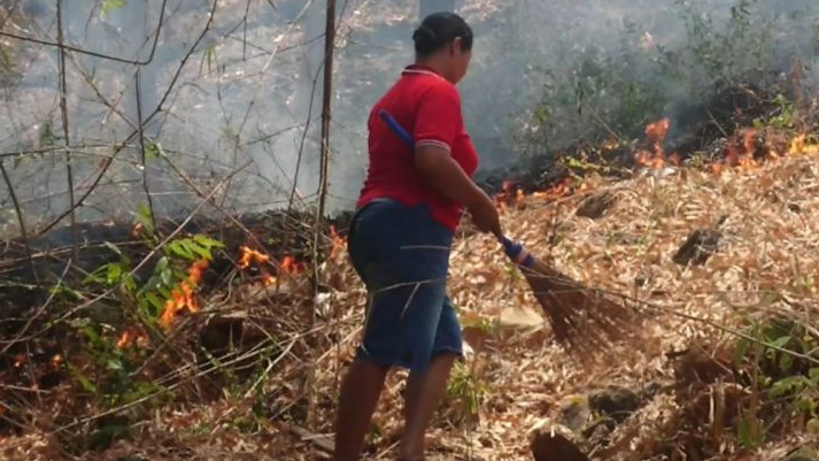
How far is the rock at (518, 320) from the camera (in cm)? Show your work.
Edges: (496, 321), (546, 321)
True span ≈ 23.7 cm
Span in pixels = 546 - 496 = 50 px
Focal length ≈ 1190 px
Distance = focal length * true span / span in pixels = 1190 * 23.7 / 50 = 564.1 cm
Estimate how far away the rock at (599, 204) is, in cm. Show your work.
Edges: (578, 216), (616, 192)
True span ≈ 29.4 cm
Span in pixels = sqrt((616 - 578)^2 + (216 - 192)^2) = 45 px
Distance = focal length * true span / span in pixels = 1190 * 29.4 / 45 = 777.5 cm
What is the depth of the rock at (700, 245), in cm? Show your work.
Edges: (715, 229), (681, 265)
True span ≈ 25.0 cm
Span in pixels = sqrt((715 - 681)^2 + (265 - 229)^2) = 50 px
Distance = focal length * true span / span in pixels = 1190 * 25.0 / 50 = 595.0 cm
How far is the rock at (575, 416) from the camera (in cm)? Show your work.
Edges: (556, 415), (591, 415)
True span ≈ 14.4 cm
Span in pixels = 591 - 556 = 35 px
Distance = focal length * true span / span in pixels = 1190 * 14.4 / 35 = 489.6 cm
